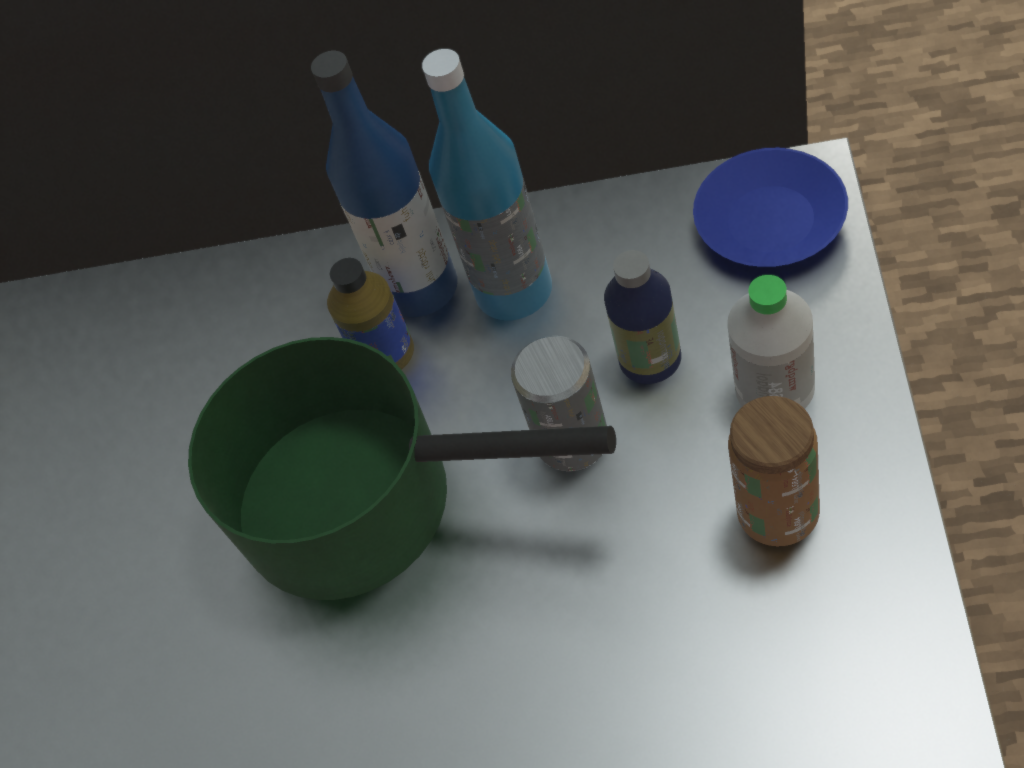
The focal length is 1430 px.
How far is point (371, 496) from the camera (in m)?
1.280
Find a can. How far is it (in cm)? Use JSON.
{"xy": [558, 392], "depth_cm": 115.9}
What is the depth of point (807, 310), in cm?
117.7
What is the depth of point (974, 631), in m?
2.065
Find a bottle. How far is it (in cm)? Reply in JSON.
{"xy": [368, 311], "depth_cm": 127.9}
